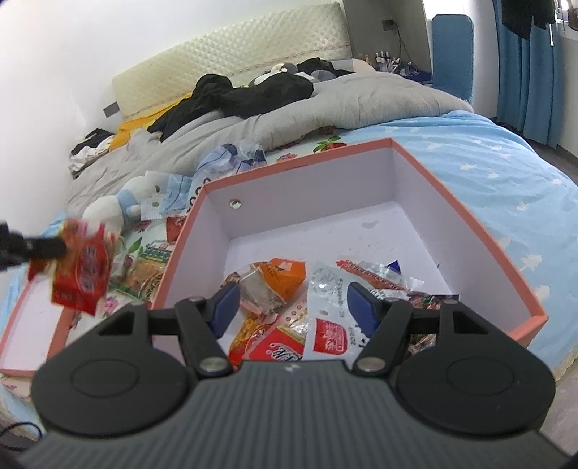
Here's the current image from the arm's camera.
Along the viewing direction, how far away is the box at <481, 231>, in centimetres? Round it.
Approximately 19cm.
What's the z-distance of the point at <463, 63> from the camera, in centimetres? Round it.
Approximately 110cm.
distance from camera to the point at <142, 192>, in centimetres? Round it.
Approximately 58cm.
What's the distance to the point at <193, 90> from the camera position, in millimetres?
Approximately 1100mm.
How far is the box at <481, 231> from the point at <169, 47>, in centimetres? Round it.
Approximately 216cm.
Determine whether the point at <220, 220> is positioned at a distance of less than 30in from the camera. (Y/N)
Y.
